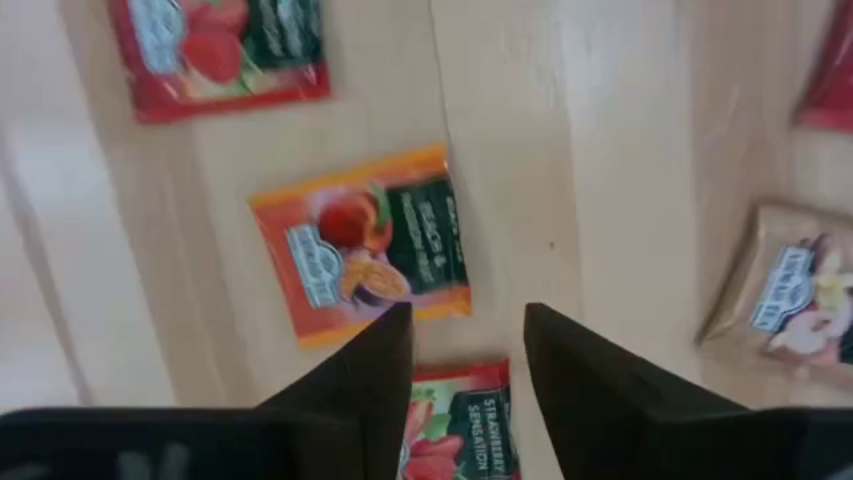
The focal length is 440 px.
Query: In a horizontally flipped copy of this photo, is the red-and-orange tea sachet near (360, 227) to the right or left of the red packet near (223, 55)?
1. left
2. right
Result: 1
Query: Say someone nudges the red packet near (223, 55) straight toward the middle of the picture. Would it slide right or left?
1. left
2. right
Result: 2
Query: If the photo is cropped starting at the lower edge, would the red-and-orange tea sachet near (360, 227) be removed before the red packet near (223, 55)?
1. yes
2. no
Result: 1
